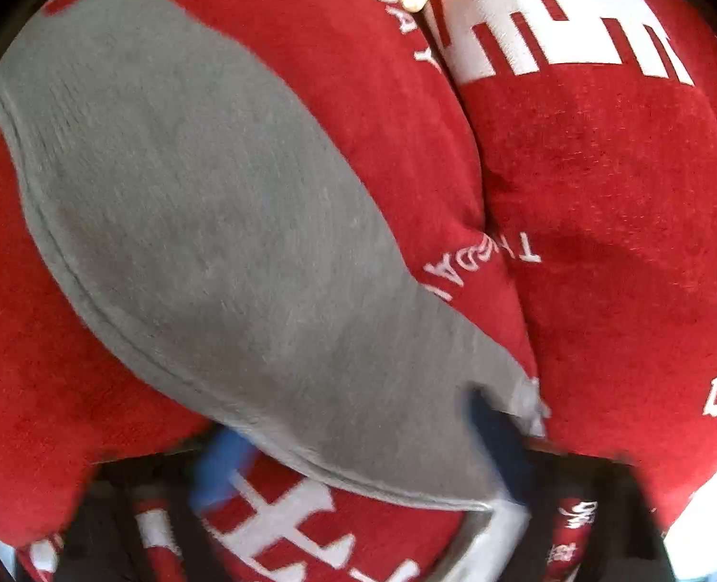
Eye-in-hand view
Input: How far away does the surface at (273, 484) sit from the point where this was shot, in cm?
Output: ~9.8cm
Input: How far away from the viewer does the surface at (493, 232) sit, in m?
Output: ~0.319m
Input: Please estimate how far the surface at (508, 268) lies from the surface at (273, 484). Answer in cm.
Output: ~32.3cm
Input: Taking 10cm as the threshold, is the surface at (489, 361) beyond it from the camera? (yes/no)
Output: yes
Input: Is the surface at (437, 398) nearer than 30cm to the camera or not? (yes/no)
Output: yes
